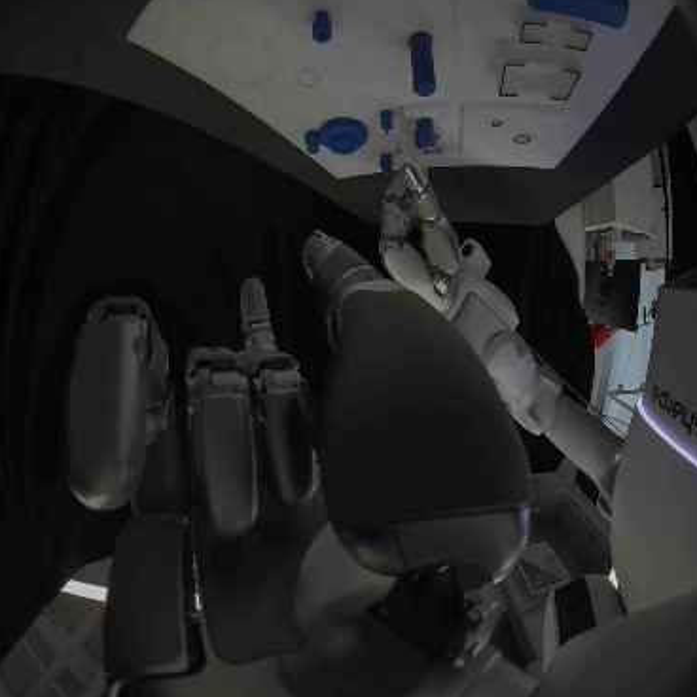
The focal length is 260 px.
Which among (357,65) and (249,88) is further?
(249,88)

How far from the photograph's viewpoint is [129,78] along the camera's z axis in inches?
4.97

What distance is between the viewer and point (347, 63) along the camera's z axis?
156 mm

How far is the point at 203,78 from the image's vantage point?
0.517 feet

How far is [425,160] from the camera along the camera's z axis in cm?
34.2

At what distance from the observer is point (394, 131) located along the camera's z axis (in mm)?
279

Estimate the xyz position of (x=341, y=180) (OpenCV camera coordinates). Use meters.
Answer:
(-0.009, -0.266, 0.462)

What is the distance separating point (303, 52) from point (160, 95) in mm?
163

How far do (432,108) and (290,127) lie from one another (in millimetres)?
173

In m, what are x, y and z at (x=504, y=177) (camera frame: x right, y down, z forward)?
(0.288, -0.237, 0.371)

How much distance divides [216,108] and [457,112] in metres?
0.278

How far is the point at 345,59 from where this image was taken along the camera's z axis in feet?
0.494

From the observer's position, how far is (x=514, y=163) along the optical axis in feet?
0.999

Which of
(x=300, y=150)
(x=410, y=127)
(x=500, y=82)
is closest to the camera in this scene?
(x=500, y=82)

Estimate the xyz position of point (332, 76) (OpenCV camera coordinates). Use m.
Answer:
(-0.009, -0.191, 0.172)

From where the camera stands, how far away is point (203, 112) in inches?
8.50

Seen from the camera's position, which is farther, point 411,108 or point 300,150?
point 300,150

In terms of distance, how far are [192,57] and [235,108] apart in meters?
0.095

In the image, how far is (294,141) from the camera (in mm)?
298

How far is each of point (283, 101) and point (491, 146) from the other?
0.893 feet

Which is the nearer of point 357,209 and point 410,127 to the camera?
point 410,127

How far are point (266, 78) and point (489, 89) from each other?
0.721ft

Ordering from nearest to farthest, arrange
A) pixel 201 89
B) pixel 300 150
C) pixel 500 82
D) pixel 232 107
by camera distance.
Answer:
1. pixel 500 82
2. pixel 201 89
3. pixel 232 107
4. pixel 300 150
